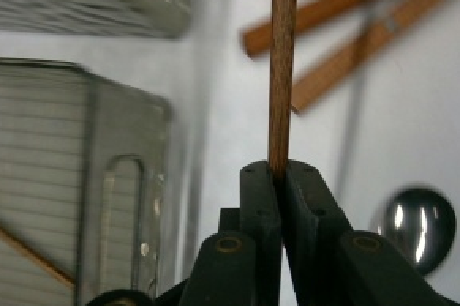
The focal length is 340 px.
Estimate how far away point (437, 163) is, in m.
0.18
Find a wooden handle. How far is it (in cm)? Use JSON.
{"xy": [328, 73], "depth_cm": 17.3}
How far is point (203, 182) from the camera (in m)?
0.20
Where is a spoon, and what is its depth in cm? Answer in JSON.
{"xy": [416, 220], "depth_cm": 17.9}
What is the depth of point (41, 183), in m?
0.22
